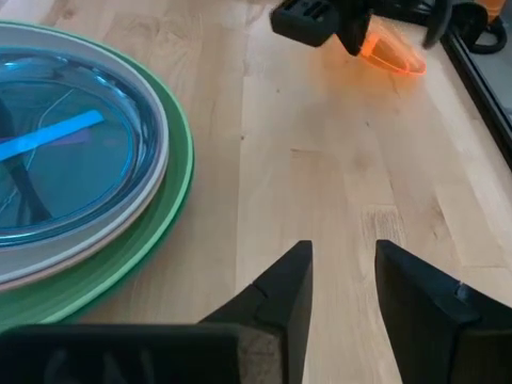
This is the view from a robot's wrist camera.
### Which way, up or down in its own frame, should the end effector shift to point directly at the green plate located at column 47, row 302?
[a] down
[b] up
[a] down

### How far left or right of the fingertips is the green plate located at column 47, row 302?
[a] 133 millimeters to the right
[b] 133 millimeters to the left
[b] 133 millimeters to the left

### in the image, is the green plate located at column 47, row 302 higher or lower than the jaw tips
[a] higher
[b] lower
[b] lower

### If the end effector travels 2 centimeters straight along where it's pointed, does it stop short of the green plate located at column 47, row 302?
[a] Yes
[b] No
[a] Yes

